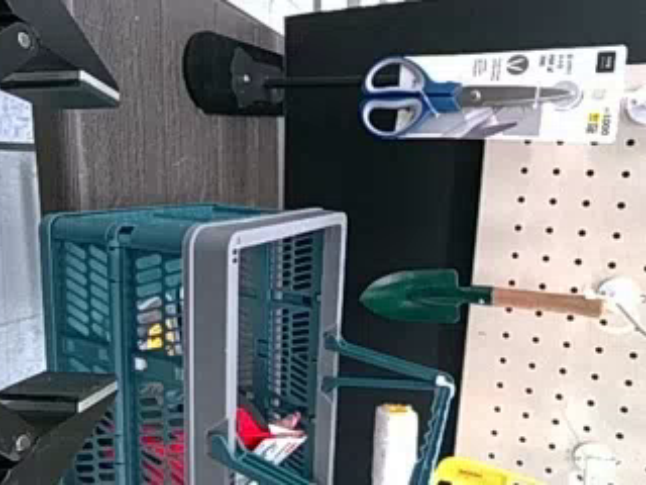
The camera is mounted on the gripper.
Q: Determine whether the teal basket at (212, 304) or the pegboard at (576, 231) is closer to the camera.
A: The teal basket is the nearer one.
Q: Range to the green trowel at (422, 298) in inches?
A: That's 17.0 in.
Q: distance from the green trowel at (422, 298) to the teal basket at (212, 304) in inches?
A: My estimate is 9.1 in.
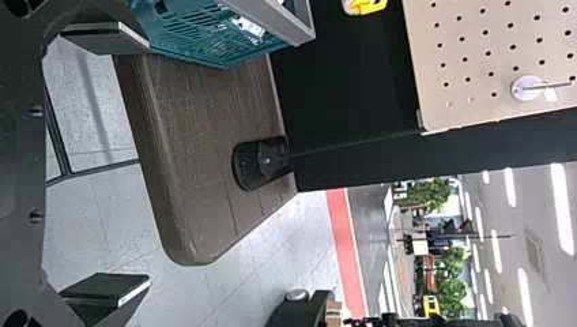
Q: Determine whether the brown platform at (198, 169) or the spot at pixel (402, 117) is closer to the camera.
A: The brown platform at (198, 169) is the nearer one.
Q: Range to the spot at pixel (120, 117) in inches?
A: That's 42.3 in.
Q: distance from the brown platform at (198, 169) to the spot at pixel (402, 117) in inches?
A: My estimate is 13.6 in.
